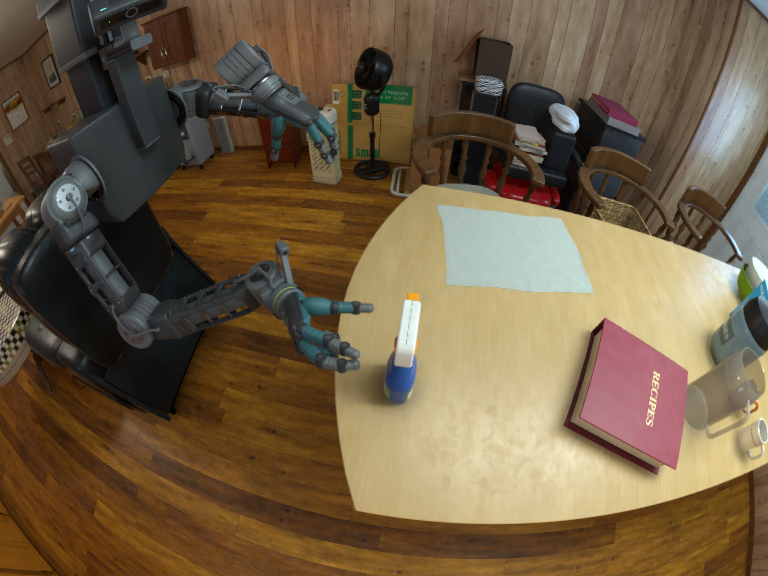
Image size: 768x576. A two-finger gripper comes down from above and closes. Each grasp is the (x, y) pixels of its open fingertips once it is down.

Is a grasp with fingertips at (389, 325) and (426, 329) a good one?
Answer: Yes

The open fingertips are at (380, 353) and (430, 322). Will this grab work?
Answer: Yes

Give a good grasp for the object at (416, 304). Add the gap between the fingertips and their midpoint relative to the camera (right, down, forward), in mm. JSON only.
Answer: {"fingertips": [[391, 330], [423, 334]], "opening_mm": 45, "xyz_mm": [33, 62, 431]}

